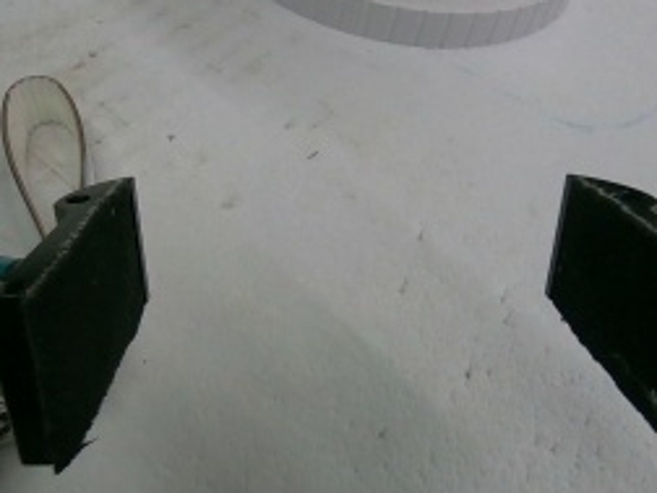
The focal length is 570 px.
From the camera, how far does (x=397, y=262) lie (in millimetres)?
158

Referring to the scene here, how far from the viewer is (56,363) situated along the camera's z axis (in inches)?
2.92

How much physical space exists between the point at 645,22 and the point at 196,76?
196mm

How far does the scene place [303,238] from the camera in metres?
0.16

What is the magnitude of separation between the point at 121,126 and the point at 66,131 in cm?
1.6

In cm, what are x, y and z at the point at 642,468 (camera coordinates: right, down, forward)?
(7.3, 5.1, 13.4)

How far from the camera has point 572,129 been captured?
20.2 cm

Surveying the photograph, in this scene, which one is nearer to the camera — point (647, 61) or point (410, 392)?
point (410, 392)

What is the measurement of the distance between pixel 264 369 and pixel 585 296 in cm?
7.2

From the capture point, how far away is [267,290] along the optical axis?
0.483 feet

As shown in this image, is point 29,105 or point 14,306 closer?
point 14,306

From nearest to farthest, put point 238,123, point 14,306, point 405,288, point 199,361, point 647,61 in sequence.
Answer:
1. point 14,306
2. point 199,361
3. point 405,288
4. point 238,123
5. point 647,61

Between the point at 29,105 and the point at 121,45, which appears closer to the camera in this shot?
the point at 29,105

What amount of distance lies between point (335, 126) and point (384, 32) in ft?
0.18

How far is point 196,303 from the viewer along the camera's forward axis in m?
0.14

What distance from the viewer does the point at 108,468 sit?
4.61 inches

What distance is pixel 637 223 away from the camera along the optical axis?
0.09 meters

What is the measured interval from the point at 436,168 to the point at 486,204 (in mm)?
19

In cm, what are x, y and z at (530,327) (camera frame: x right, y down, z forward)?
(5.3, 2.1, 15.2)

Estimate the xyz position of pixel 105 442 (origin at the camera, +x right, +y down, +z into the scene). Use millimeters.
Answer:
(-48, 42, 120)

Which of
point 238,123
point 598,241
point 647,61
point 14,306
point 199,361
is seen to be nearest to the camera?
point 14,306

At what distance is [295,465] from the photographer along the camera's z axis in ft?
0.40

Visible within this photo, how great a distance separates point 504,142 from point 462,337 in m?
0.08
